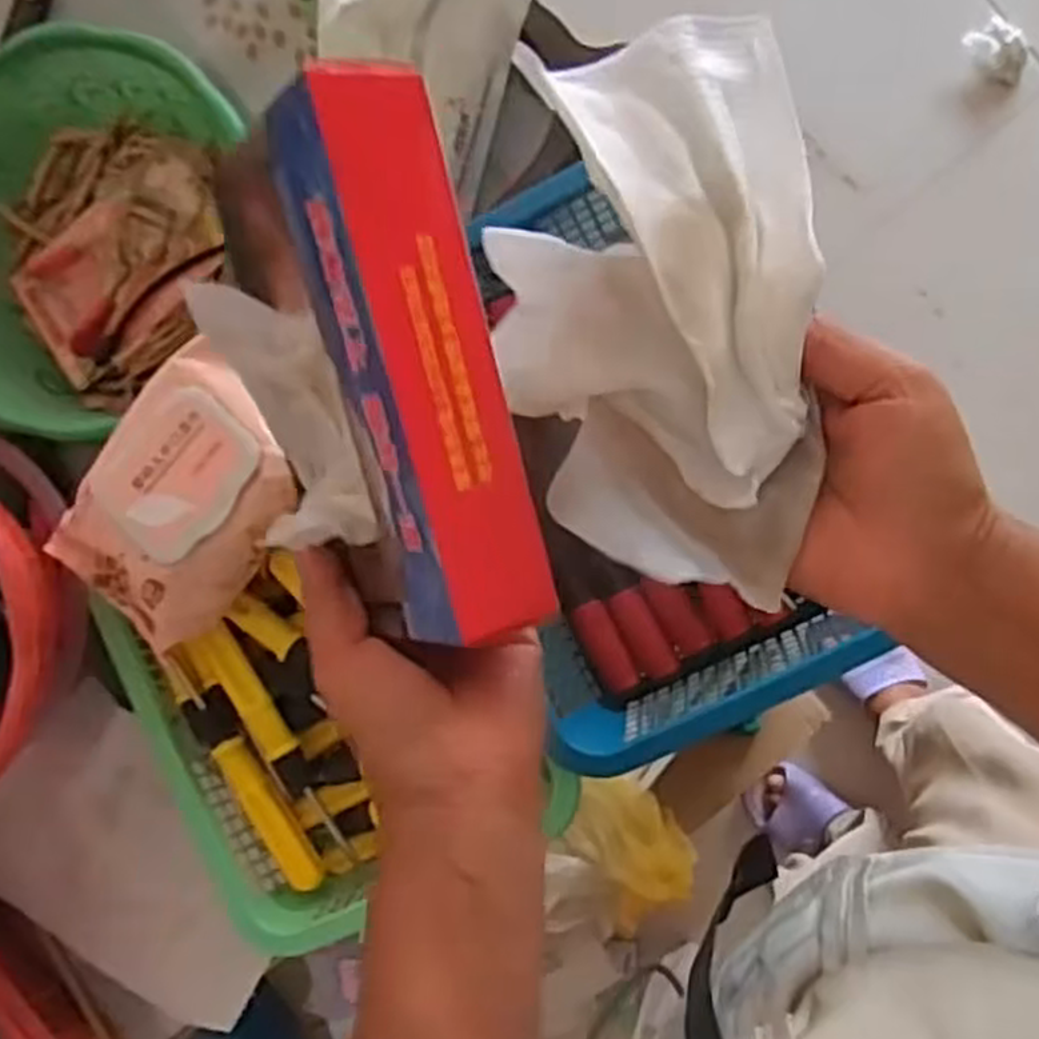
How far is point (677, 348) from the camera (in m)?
0.313
